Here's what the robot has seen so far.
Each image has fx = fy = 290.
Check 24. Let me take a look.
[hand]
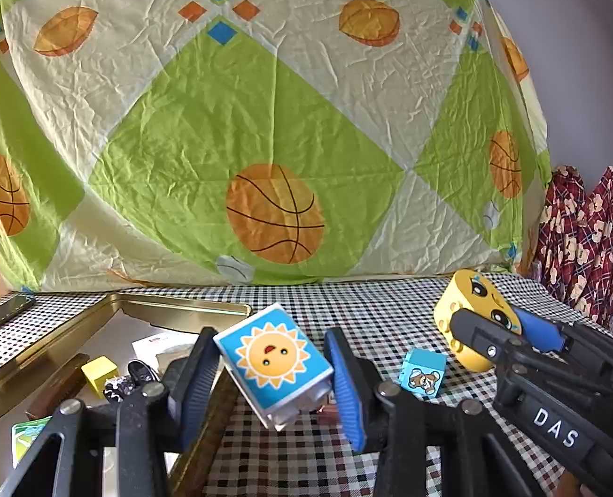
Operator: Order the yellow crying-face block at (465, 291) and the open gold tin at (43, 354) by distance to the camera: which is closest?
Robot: the yellow crying-face block
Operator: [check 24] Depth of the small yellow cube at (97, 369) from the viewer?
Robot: 0.19 metres
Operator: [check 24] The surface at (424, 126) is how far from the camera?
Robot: 0.47 metres
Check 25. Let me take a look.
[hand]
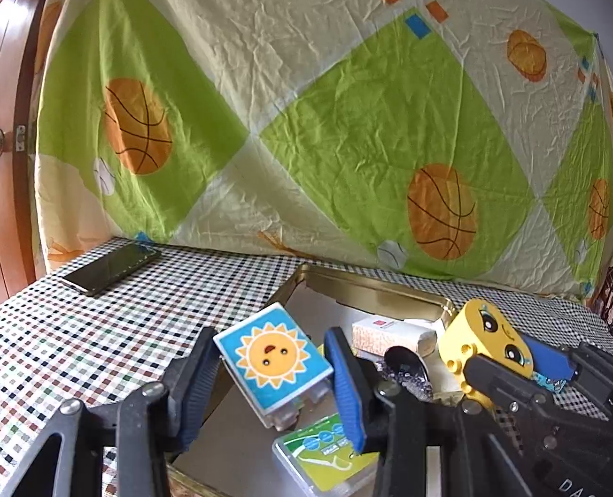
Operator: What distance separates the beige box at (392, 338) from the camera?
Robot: 0.24 metres
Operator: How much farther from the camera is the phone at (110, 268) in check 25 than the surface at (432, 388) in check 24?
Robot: 0.10 metres
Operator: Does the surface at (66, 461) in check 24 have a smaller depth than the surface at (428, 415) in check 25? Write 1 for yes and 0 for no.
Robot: 1
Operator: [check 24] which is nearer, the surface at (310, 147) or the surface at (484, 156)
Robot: the surface at (310, 147)
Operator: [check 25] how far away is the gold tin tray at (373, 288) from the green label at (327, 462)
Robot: 0.24 metres
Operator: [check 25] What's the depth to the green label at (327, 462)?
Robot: 0.12 metres
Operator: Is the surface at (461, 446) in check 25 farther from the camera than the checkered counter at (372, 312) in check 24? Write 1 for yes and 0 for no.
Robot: 0
